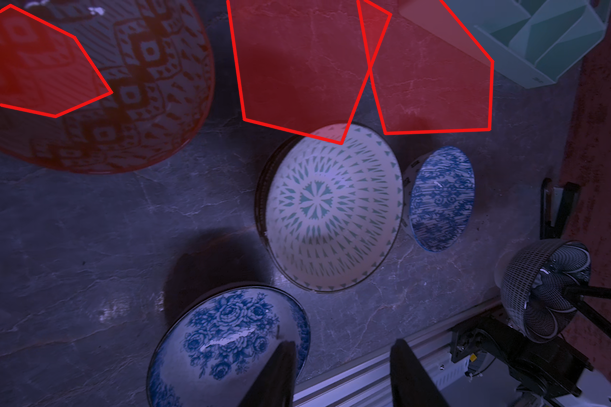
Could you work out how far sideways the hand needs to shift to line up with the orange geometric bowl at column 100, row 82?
left by 16 cm
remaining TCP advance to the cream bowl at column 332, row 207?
14 cm
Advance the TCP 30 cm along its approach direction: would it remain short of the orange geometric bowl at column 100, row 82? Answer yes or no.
no
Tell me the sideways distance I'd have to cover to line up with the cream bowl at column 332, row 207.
left by 1 cm
